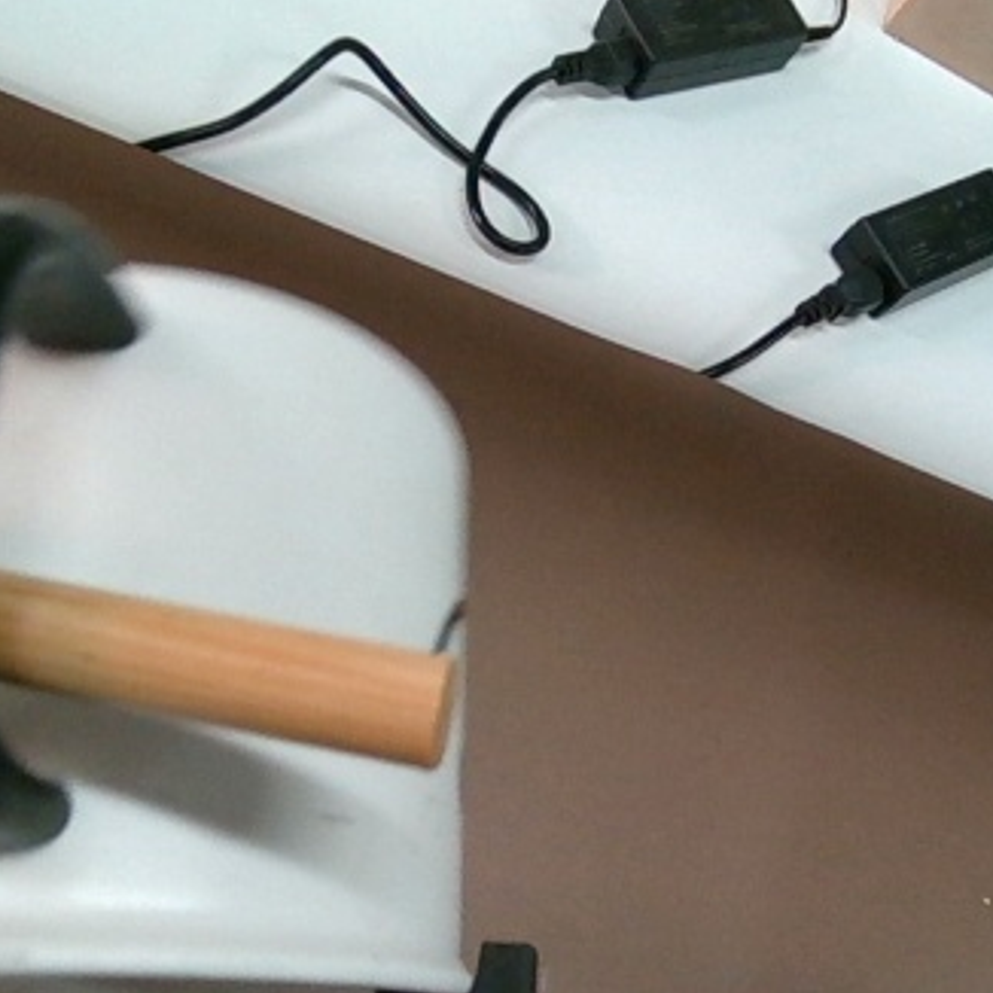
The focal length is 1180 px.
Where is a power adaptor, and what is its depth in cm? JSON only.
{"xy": [957, 229], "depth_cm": 62.5}
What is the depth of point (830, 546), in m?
0.537
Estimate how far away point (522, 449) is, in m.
0.498
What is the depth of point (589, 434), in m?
0.512
